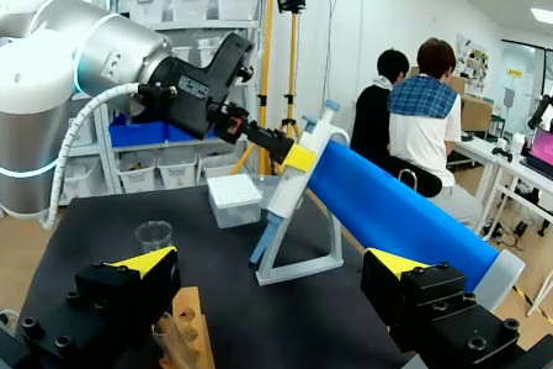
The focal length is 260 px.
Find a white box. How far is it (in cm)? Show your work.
Pixel: (235, 198)
Edges: (211, 204), (260, 196)
Apparent span = √((260 − 211)² + (204 − 196)²) = 50 px
Actual span ≈ 10.8 cm
Depth = focal length × actual span ÷ apparent span = 260 × 10.8 ÷ 50 = 56.2 cm
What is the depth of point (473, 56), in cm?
315.8
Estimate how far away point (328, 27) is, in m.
2.356
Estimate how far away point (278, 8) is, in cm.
191.5
